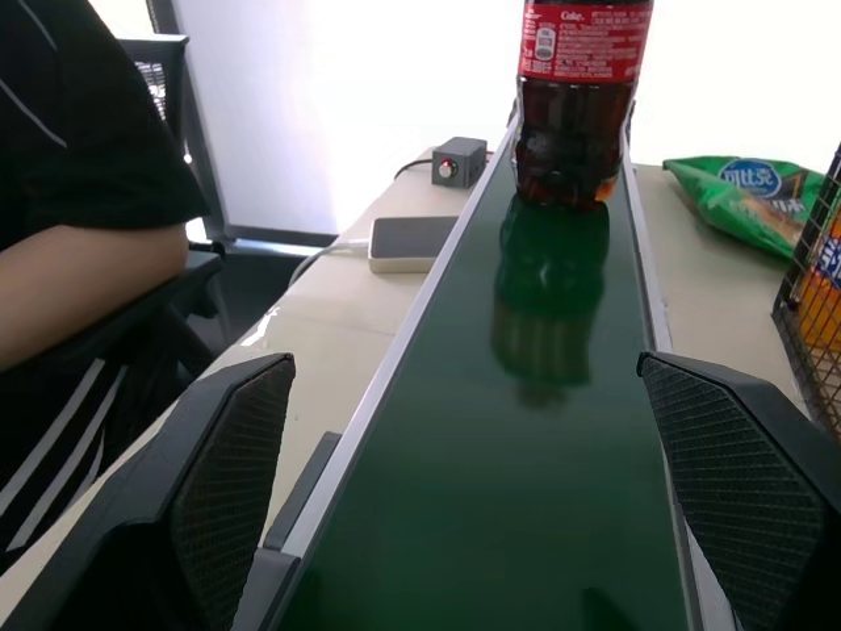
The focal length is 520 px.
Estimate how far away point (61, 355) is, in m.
0.45
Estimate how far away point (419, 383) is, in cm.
16.7
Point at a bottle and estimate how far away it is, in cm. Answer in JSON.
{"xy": [582, 49], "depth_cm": 23.8}
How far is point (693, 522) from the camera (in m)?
0.09
